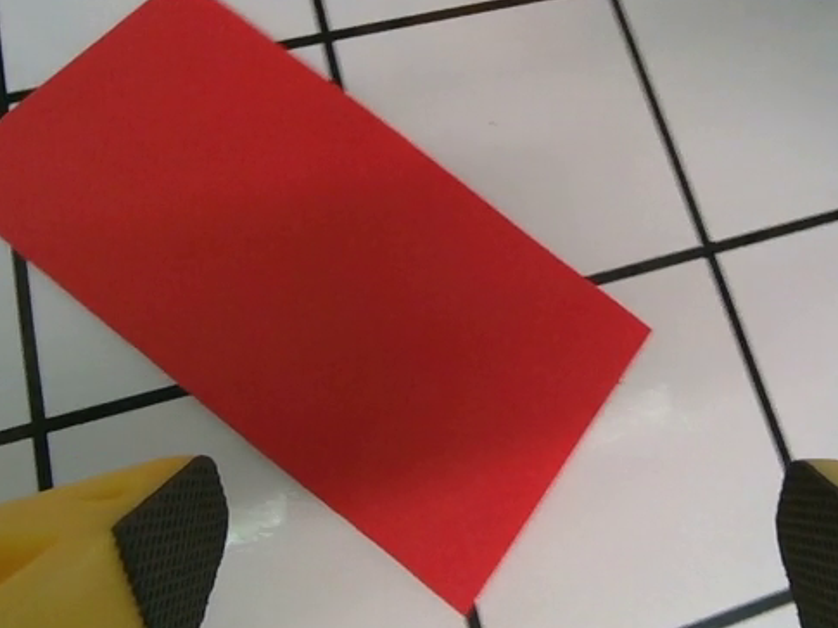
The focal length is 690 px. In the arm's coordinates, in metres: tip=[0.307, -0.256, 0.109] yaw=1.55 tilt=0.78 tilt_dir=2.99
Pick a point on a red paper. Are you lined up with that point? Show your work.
Red paper: pixel (299, 267)
Spot straight below the gripper: (451, 473)
Offset right in the image ≈ -0.046 m
Offset up in the image ≈ 0.058 m
Image right, in the arm's axes = (cos(yaw), sin(yaw)) = (cos(1.55), sin(1.55)) = (0.021, 1.000)
Image up, in the arm's axes = (-sin(yaw), cos(yaw)) = (-1.000, 0.021)
Move = offset right × image right + offset up × image up = -0.046 × (0.021, 1.000) + 0.058 × (-1.000, 0.021) = (-0.059, -0.045) m
New position = tip + move = (0.307, -0.256) + (-0.059, -0.045) = (0.248, -0.301) m
Length of the move = √((-0.059)² + (-0.045)²) = 0.074 m
Lined up (within 0.02 m)? 0.074 ≥ 0.02, so no
